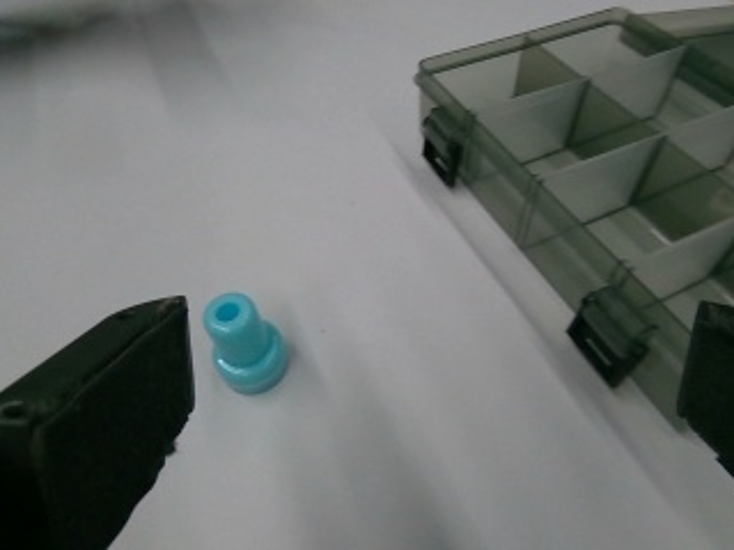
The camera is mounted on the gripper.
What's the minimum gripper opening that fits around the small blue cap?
24 mm, roughly.
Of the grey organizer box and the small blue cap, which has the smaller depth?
The nearer one is the small blue cap.
